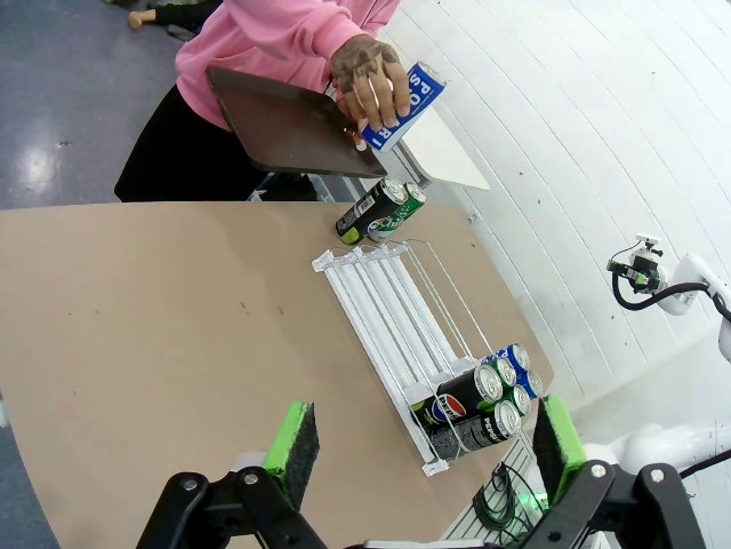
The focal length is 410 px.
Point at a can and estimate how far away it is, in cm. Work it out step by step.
Position in the image: (382, 200)
Opposite edges: (341, 237), (400, 184)
Size in the image = sqrt((400 - 341)^2 + (237 - 184)^2) = 79 px
Physical size: about 13.7 cm
Distance from the camera = focal length * physical size / size in the image = 410 * 13.7 / 79 = 71.1 cm
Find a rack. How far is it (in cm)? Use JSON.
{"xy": [402, 302], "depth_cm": 75.1}
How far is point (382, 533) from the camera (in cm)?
47.1
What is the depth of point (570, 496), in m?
0.080
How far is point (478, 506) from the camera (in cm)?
81.3
